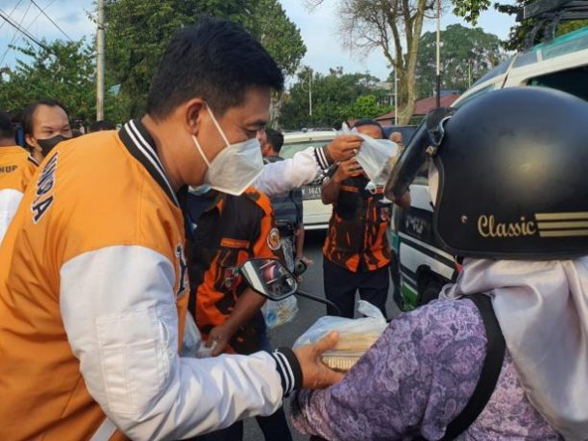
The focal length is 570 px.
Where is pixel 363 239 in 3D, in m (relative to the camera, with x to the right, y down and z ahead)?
(0.51, 0.14, 4.22)

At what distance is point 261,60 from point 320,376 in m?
0.85

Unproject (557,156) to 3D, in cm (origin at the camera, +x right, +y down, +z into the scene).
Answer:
(58, -14, 125)

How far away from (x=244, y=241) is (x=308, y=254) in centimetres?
586

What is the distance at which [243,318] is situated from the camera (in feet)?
8.77

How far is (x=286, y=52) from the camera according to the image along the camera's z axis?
50520 millimetres

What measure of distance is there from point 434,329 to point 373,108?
47.6 m

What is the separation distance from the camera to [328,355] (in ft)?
4.73

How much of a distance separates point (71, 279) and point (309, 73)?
6122 cm

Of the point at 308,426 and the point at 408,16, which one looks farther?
the point at 408,16

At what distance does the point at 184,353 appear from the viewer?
1900 mm

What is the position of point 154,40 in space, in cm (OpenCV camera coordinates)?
(-760, -982, 3119)

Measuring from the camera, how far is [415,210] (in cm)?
408

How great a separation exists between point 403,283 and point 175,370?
3.43 m

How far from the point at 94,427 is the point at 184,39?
3.38 ft

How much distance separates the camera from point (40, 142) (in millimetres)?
4101

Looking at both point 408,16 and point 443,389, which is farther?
point 408,16

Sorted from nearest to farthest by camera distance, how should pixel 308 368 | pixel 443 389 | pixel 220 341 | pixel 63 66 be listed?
pixel 443 389 < pixel 308 368 < pixel 220 341 < pixel 63 66

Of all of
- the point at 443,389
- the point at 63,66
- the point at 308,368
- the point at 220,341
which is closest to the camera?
the point at 443,389

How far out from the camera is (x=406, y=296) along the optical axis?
4.32m

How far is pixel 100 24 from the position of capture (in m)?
19.5

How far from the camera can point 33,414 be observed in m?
1.34
